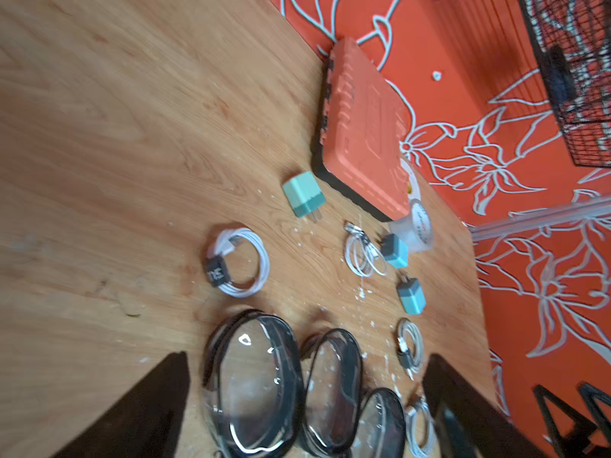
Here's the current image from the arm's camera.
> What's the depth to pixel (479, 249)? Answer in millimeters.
approximately 880mm
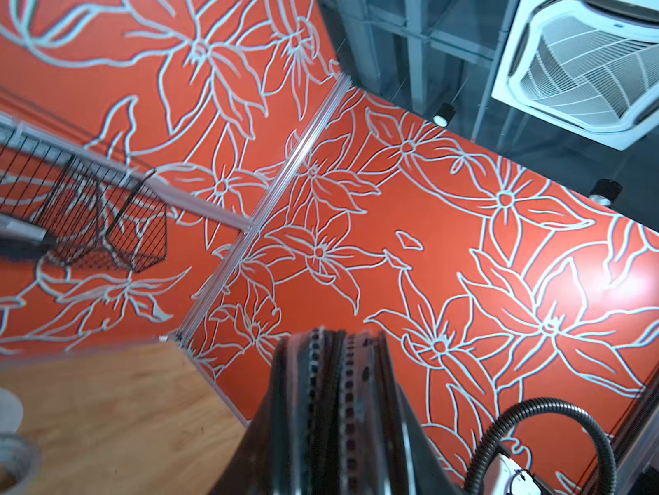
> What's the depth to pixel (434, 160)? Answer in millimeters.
approximately 767mm
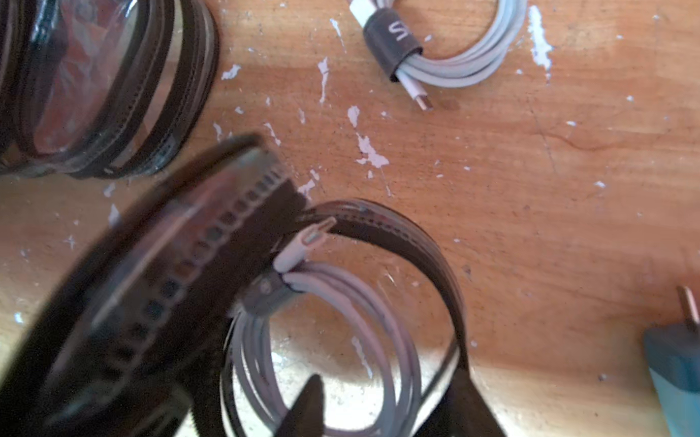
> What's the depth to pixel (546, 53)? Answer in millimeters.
approximately 141mm
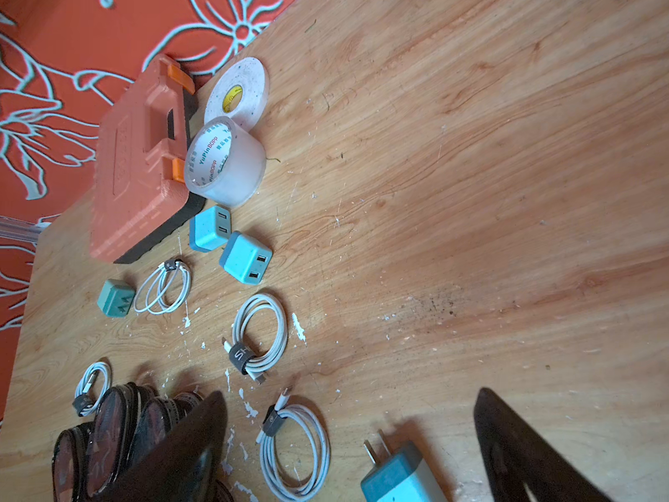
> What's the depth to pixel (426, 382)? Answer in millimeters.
approximately 208mm
